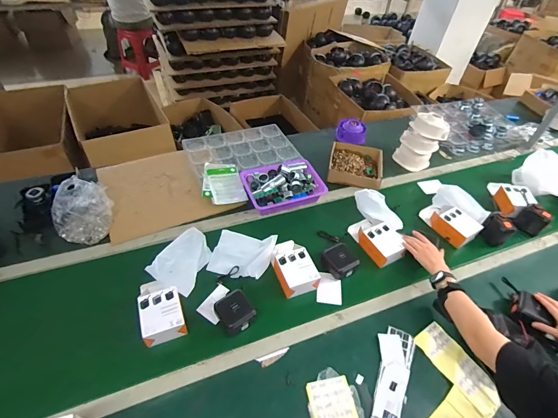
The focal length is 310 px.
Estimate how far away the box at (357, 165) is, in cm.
132.4
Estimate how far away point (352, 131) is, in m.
1.45
